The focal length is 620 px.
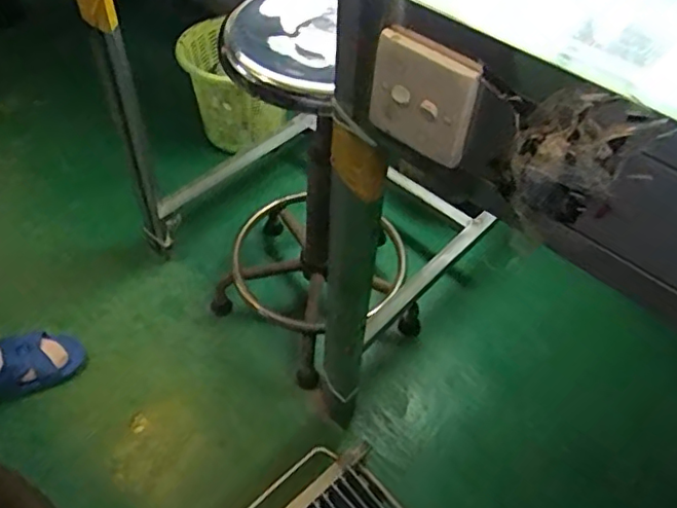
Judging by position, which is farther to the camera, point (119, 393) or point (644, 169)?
point (119, 393)

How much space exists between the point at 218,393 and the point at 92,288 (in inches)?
14.39

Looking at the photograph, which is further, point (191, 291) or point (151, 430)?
point (191, 291)

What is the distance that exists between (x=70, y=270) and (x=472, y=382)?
849mm

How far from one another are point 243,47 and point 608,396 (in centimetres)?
86.0

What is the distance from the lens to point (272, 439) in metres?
1.054

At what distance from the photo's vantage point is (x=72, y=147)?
1.486 meters

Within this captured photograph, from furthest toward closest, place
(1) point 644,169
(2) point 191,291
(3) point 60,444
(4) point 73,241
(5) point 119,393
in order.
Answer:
(4) point 73,241
(2) point 191,291
(5) point 119,393
(3) point 60,444
(1) point 644,169

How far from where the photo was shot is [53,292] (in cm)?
124.6

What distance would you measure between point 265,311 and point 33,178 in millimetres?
754

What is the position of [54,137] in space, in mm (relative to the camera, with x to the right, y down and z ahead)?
(-694, -285, 1479)

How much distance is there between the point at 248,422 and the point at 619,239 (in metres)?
0.791

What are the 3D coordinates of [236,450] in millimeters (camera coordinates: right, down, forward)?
(-169, 324, 1042)

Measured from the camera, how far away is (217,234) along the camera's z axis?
4.516 ft

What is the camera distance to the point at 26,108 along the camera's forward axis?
1465mm

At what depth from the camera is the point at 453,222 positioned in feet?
4.073

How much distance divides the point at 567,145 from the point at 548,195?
0.119 feet

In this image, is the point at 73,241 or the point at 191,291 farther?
the point at 73,241

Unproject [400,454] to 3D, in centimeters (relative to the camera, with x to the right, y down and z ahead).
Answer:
(10.1, 32.6, 103.9)

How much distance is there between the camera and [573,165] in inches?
15.52

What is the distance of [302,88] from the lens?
2.326ft

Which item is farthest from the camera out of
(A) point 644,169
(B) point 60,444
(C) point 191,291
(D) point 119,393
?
(C) point 191,291

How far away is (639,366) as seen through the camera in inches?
43.29
